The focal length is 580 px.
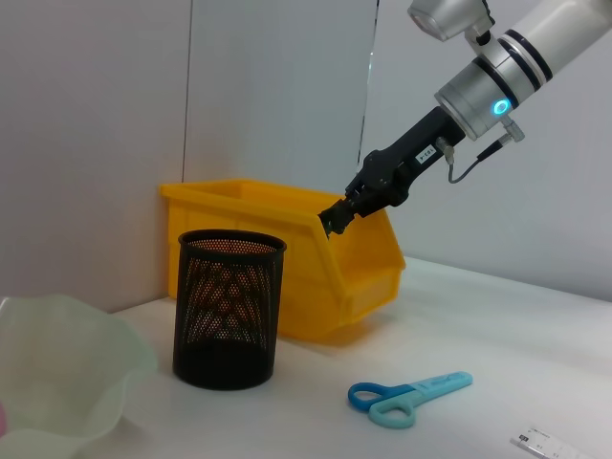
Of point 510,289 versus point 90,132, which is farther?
point 510,289

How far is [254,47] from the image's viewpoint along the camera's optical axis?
0.673 m

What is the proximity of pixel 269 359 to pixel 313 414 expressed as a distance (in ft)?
0.199

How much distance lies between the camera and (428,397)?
17.44 inches

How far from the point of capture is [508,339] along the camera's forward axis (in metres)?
0.602

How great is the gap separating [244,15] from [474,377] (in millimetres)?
445

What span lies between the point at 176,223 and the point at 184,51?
171 mm

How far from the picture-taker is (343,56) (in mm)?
851

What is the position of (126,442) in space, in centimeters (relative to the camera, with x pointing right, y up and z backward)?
(-10.4, -12.8, -35.6)

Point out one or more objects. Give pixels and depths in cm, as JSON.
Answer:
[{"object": "pen holder", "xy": [229, 308], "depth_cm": 42.1}]

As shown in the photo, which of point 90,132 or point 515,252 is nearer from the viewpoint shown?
point 90,132

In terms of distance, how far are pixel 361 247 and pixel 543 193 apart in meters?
0.354

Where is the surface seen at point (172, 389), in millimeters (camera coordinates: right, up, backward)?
(-92, -115, -424)

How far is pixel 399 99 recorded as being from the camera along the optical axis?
908 millimetres

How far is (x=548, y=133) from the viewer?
81.4 centimetres

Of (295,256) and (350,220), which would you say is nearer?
(295,256)

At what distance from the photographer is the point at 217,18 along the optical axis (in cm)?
61.3

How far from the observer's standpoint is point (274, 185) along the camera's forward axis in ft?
2.194
